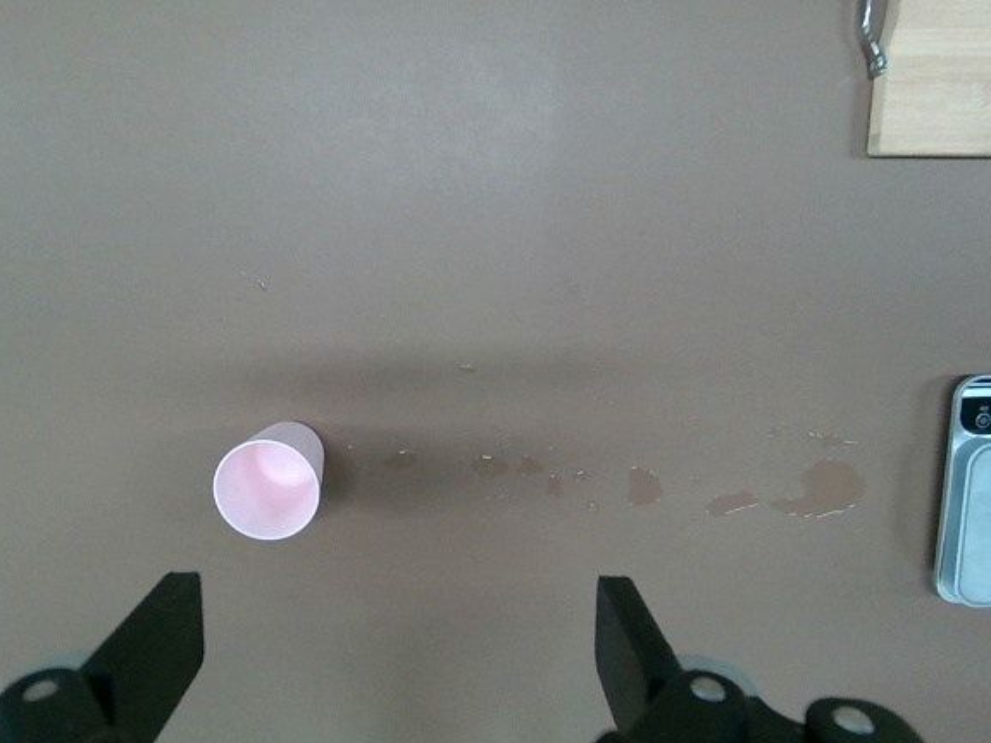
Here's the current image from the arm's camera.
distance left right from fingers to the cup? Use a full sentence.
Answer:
Seen from the wrist camera, the cup is offset from the fingertips by 13.7 cm left.
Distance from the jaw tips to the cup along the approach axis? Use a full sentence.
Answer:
Only counting the approach direction, the cup is forward of the fingertip plane by 39.0 cm.
